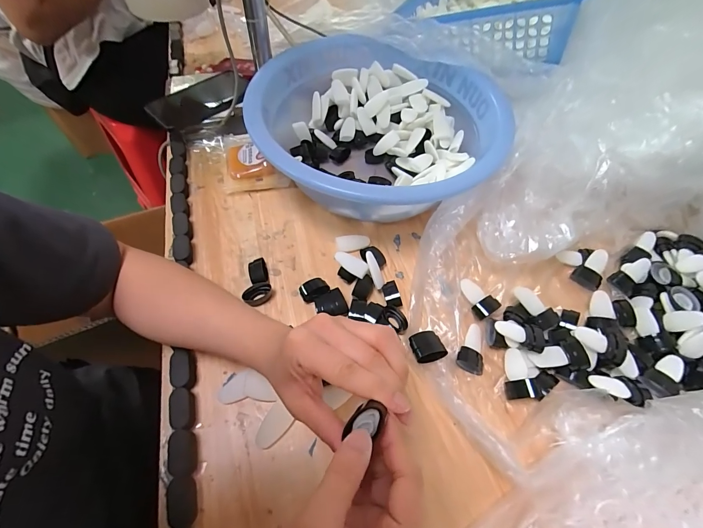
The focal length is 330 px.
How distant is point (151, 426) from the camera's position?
413 mm

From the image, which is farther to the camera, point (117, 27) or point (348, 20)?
point (117, 27)

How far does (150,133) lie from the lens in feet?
2.820

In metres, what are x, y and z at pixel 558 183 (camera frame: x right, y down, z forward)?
(0.247, -0.096, 0.396)

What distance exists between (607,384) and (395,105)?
0.466 metres

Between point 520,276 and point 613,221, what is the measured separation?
144 millimetres

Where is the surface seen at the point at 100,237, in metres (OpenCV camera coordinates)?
(-0.236, -0.025, 0.311)

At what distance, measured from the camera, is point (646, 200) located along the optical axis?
43.5cm

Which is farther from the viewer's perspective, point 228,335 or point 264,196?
point 264,196

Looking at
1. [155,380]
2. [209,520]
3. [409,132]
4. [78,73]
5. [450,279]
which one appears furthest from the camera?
[78,73]

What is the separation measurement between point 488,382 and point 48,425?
390mm

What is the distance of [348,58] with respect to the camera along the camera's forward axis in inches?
21.37

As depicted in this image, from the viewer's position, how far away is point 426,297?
1.310 ft

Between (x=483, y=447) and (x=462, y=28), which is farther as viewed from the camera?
(x=462, y=28)

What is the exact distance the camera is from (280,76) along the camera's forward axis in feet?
1.611

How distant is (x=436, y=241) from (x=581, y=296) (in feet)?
0.686

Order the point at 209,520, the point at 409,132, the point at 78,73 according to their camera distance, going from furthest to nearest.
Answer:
the point at 78,73
the point at 409,132
the point at 209,520

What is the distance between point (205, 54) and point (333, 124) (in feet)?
1.238

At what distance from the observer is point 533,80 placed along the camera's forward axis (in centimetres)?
48.0

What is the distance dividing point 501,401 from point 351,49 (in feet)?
1.789

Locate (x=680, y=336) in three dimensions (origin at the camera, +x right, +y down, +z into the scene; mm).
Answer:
(369, 81, 372)

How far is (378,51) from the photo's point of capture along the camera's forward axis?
0.525m

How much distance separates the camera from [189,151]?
52.3 centimetres
